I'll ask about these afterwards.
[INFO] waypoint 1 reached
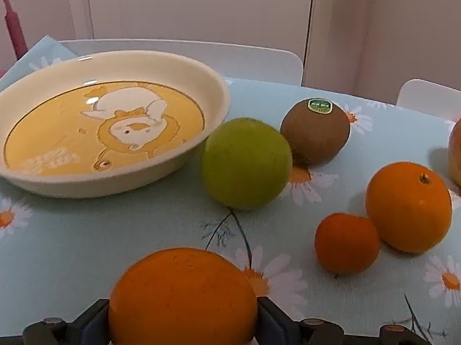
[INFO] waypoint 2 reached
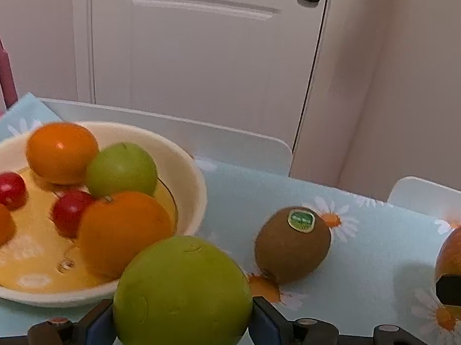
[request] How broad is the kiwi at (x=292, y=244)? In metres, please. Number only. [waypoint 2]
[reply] 0.047
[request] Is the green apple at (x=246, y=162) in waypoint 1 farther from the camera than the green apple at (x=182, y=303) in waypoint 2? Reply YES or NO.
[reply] YES
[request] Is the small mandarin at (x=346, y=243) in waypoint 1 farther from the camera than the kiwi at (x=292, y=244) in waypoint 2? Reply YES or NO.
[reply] NO
